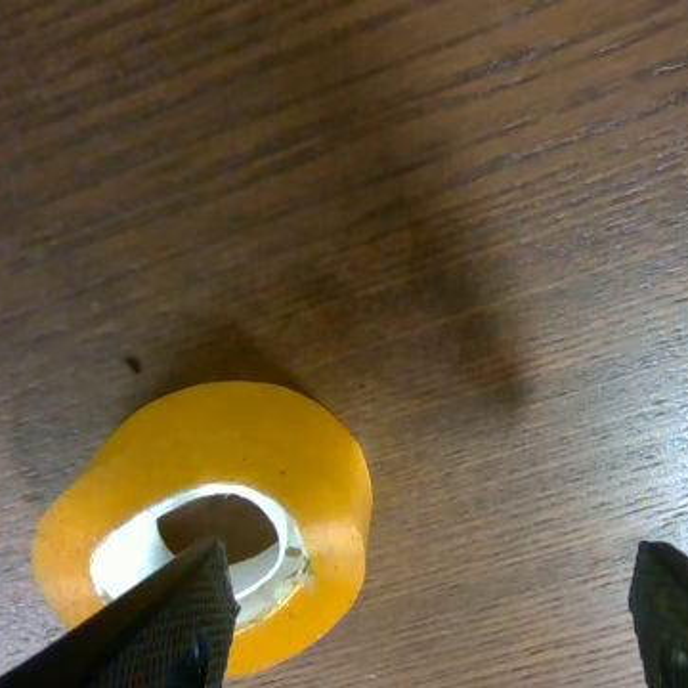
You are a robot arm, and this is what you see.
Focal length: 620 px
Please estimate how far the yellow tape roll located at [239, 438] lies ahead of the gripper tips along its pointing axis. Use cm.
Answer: Something like 1.4 cm.
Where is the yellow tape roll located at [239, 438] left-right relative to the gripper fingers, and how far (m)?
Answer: 0.032 m left, roughly.
